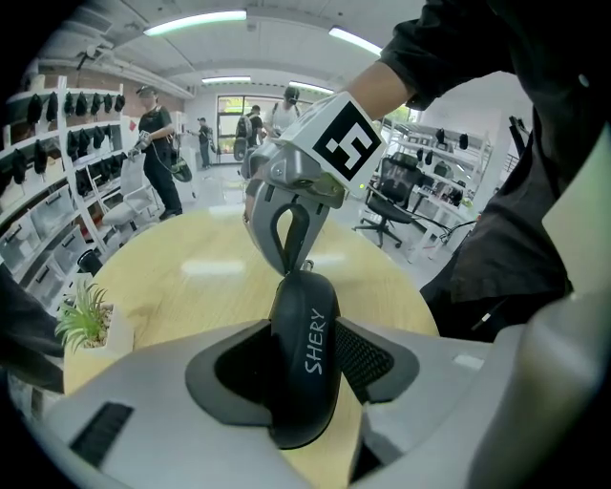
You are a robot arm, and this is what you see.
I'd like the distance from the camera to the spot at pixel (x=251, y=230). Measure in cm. approximately 14.6 centimetres
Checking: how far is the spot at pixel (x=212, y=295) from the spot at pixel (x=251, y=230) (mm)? approximately 104 millimetres
